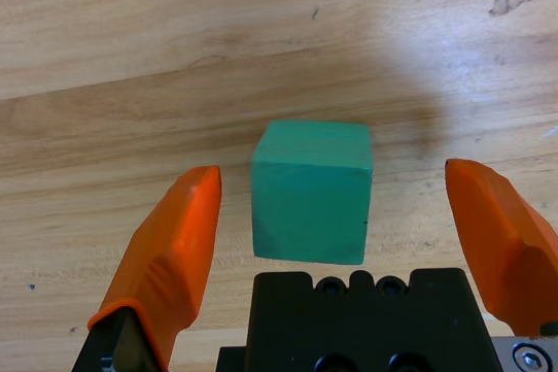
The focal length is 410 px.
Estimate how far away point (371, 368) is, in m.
0.06
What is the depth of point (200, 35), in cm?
15.8
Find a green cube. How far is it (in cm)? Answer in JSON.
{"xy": [313, 191], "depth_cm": 13.5}
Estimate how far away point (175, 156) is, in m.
0.18
